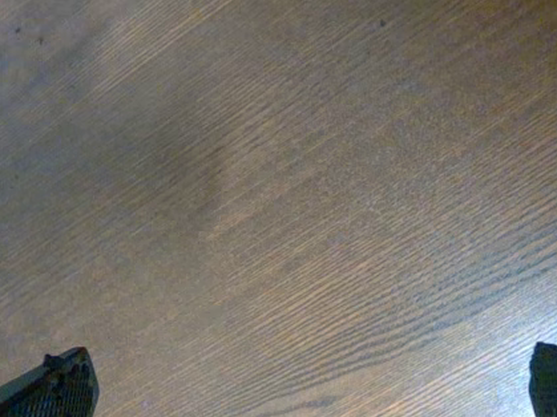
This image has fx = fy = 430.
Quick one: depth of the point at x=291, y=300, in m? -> Approx. 0.287 metres.
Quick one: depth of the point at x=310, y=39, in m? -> Approx. 0.303 metres.
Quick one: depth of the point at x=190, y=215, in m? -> Approx. 0.309 metres.
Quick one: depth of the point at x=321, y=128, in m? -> Approx. 0.295 metres.
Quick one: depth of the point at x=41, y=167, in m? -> Approx. 0.339 metres.
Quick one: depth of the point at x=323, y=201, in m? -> Approx. 0.290 metres.
